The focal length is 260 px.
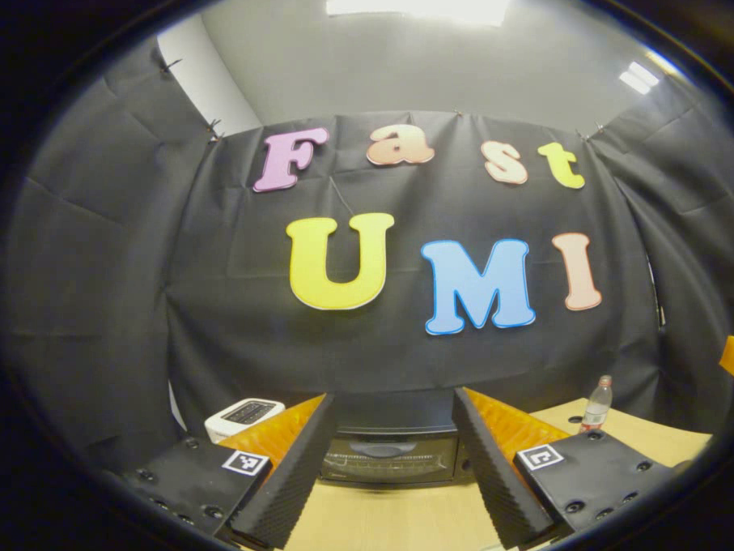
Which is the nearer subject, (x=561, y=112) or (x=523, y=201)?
(x=523, y=201)

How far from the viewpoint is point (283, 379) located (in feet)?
2.400

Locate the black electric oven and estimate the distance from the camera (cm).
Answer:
(387, 456), 36.1 cm

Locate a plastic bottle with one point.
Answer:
(597, 405)

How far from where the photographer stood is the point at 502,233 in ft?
2.539

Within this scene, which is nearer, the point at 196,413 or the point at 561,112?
the point at 196,413

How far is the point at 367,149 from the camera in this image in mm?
967

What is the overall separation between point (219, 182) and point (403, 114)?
3.081ft

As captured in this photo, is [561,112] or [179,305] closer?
[179,305]

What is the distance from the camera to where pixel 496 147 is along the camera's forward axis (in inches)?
34.78

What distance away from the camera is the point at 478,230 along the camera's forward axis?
0.788 meters

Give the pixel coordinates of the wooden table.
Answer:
[387,525]

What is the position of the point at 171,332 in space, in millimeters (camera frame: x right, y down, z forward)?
(-750, 240, 759)

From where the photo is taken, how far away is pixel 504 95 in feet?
5.403

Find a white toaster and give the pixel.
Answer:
(243, 416)

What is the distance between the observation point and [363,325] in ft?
2.442

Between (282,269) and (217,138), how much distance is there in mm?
1124

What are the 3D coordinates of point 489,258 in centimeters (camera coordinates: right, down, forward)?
(38.7, -6.1, 75.5)

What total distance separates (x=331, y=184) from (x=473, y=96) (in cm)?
215.9

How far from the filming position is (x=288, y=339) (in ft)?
2.463

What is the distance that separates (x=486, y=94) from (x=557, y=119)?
84.7cm
